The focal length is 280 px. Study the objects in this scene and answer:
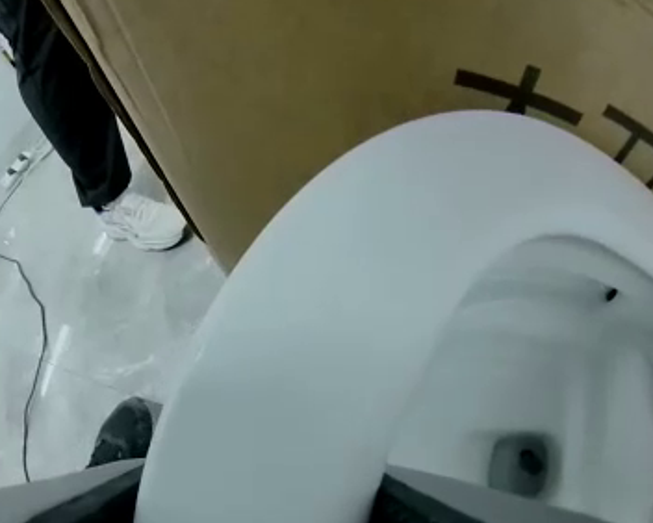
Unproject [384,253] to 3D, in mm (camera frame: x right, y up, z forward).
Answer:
(15, 2, 77)

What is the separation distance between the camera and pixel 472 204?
8.4 centimetres

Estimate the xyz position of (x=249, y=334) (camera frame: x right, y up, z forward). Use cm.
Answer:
(-1.8, -1.7, 6.3)

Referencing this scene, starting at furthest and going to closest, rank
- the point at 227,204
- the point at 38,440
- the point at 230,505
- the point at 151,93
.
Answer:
the point at 38,440 > the point at 227,204 > the point at 151,93 > the point at 230,505

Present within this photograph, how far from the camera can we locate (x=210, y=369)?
5.8 cm

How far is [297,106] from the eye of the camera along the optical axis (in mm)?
160

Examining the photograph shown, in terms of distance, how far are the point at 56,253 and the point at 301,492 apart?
88.4cm

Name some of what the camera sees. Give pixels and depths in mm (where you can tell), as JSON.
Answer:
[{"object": "toilet seat", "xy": [294, 392], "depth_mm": 62}, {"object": "bowl", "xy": [596, 410]}]

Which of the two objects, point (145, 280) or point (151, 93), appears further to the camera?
point (145, 280)

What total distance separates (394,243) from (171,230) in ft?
2.044

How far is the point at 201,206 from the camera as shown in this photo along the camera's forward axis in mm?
246

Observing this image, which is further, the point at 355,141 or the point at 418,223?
the point at 355,141

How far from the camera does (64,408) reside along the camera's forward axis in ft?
1.215

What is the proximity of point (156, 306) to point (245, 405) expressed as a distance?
0.574 meters

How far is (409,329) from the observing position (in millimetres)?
74

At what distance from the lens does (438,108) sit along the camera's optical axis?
5.96 inches

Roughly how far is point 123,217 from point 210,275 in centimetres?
25.7

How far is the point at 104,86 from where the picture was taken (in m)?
0.144
